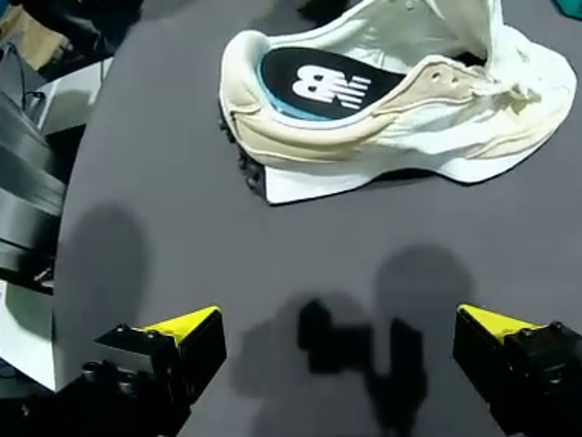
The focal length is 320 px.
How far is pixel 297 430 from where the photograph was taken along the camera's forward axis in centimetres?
20.3

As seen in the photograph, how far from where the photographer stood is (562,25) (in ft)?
0.797

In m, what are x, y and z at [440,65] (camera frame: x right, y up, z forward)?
(0.071, 0.075, 0.134)

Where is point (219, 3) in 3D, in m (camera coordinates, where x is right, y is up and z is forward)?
(-0.104, 0.275, 0.352)

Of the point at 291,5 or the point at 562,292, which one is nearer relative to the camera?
the point at 562,292

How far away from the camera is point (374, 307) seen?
21.7cm

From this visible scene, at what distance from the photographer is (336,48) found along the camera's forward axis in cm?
19.4

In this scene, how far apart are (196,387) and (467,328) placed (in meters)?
0.090

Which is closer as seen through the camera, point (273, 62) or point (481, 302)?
point (273, 62)

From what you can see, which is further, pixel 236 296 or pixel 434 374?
pixel 236 296

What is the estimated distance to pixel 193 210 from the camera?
26.9 centimetres

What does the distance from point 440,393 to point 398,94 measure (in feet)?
0.653

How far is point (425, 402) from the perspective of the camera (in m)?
0.189

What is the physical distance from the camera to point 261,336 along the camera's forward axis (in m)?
0.229

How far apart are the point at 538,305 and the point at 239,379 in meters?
0.232

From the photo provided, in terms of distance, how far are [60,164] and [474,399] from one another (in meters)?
0.831

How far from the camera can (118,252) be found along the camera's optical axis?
276 mm
